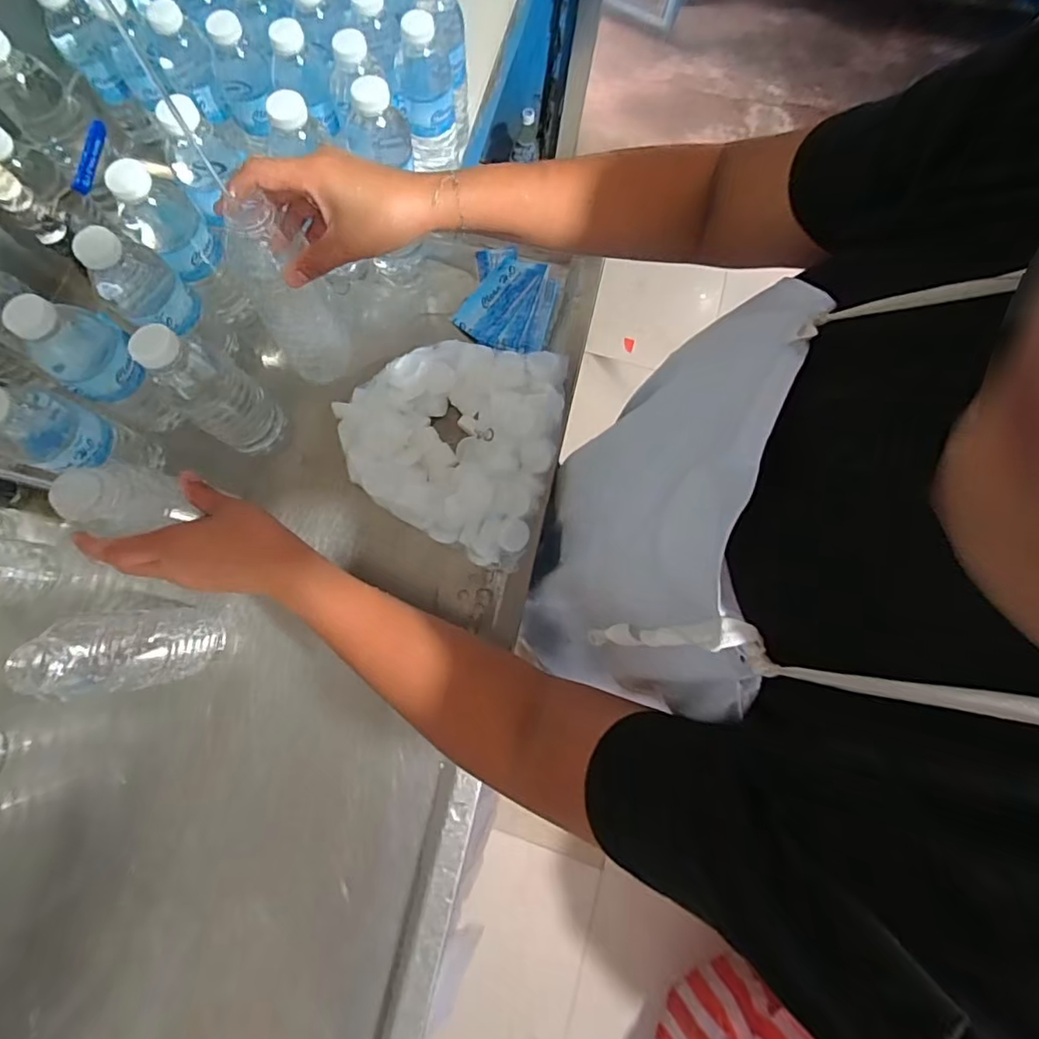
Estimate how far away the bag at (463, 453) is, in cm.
54.9
